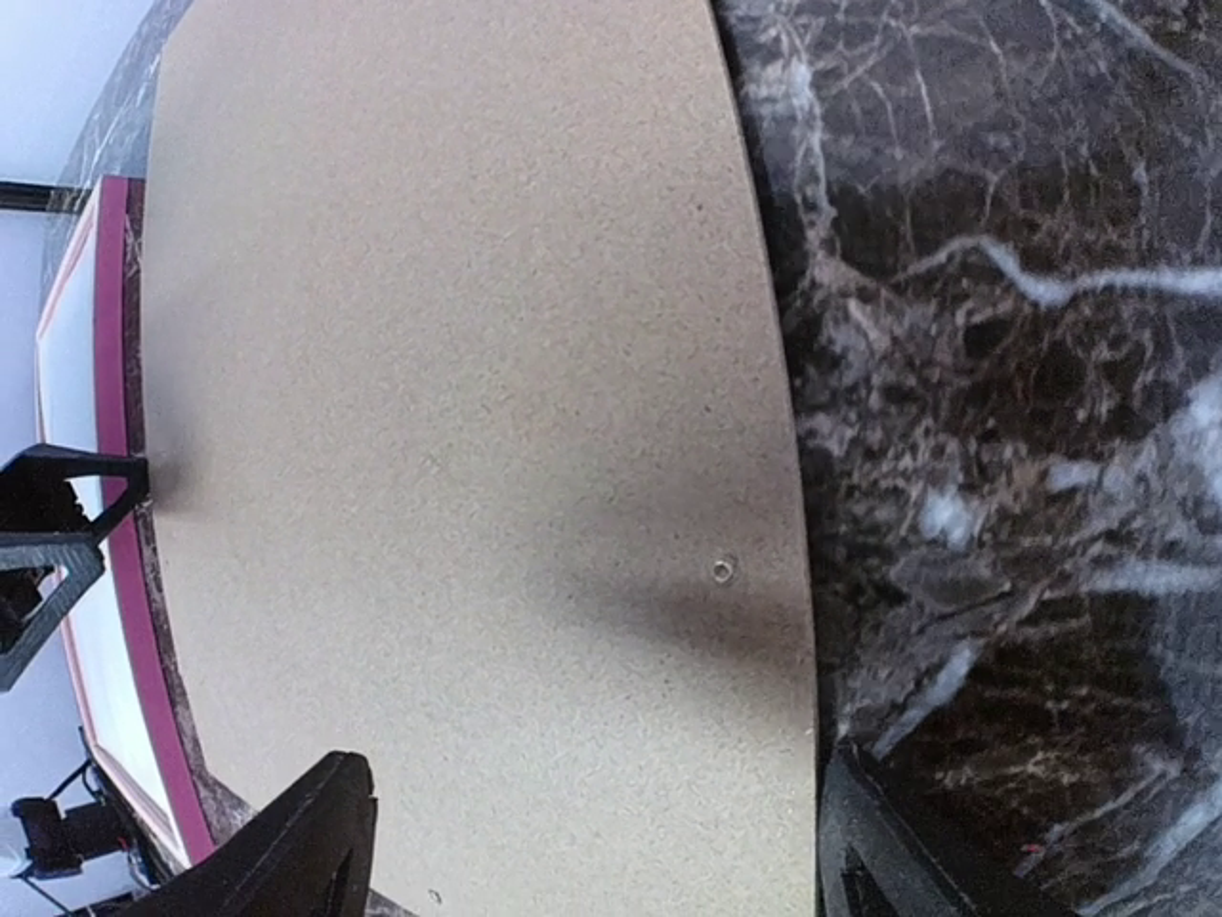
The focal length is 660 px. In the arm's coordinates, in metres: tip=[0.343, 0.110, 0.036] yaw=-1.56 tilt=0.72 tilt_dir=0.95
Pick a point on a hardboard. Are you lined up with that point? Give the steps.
Hardboard: at (478, 495)
Where the gripper would land if lowered vertically: (665, 740)
Gap right in the image ≈ -0.044 m
Gap up in the image ≈ 0.043 m
Image right, in the arm's axes = (cos(yaw), sin(yaw)) = (cos(-1.56), sin(-1.56)) = (0.011, -1.000)
Image up, in the arm's axes = (-sin(yaw), cos(yaw)) = (1.000, 0.011)
Move = gap right × image right + gap up × image up = -0.044 × (0.011, -1.000) + 0.043 × (1.000, 0.011) = (0.043, 0.044) m
Goal = tip + move = (0.343, 0.110) + (0.043, 0.044) = (0.386, 0.154) m
Length of the move = √(0.043² + 0.044²) = 0.062 m
Lined up (within 0.02 m)? 0.062 ≥ 0.02, so no
